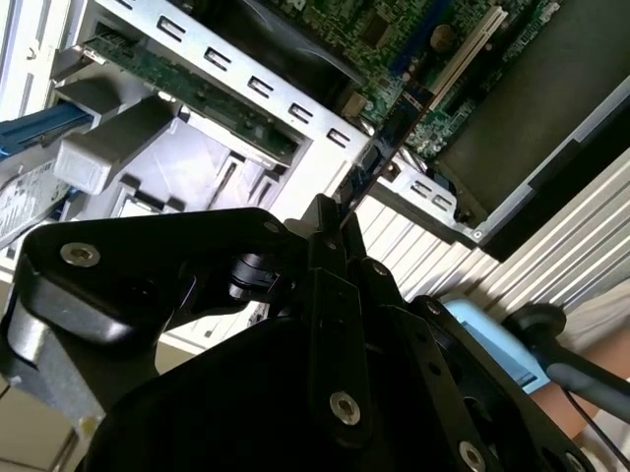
Can you estimate how far the spot at x=545, y=247 is from the spot at x=555, y=444?
Options: 16.2 inches | 35.1 inches

16.2 inches

I'm trying to tell which is farther from the camera, the spot at x=541, y=399 or the spot at x=124, y=223.
Options: the spot at x=541, y=399 | the spot at x=124, y=223

the spot at x=541, y=399

How far off is the spot at x=361, y=351 from whoever took this picture?
Options: 6.2 inches | 3.0 inches

3.0 inches

Depth to the spot at x=171, y=137, please.
Options: 27.2 inches | 7.3 inches | 14.1 inches

14.1 inches

